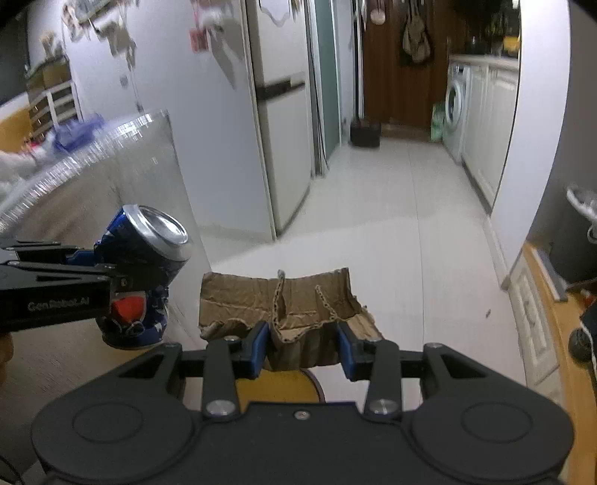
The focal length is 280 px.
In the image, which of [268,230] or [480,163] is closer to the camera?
[268,230]

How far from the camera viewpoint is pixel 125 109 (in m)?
1.016

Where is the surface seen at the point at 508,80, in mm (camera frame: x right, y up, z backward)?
(1010, 888, -876)

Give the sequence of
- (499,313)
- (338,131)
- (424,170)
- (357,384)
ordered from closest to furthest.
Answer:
(357,384) → (499,313) → (424,170) → (338,131)

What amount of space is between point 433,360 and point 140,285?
183 mm

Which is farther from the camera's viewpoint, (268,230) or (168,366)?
(268,230)

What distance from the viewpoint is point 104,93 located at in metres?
0.963

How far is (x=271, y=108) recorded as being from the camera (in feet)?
3.234

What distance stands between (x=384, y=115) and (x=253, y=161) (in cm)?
217.8

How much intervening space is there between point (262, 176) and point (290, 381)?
80.5cm

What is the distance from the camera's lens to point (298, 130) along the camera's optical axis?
1.306m

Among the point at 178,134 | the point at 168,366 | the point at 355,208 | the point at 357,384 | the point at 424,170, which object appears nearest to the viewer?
the point at 168,366

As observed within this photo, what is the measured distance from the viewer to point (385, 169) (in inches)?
75.39

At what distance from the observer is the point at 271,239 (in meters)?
1.319

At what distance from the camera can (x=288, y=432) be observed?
4.9 cm

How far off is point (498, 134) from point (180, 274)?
5.238 ft

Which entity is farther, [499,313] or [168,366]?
[499,313]

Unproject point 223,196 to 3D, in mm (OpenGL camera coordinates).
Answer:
(-378, 288, -1223)

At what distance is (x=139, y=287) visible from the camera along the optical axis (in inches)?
6.73

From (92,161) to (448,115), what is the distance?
2.610 metres

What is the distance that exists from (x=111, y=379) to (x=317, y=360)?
101 mm

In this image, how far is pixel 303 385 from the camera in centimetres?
60.1

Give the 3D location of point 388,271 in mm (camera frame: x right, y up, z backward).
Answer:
(349, -51, -1137)
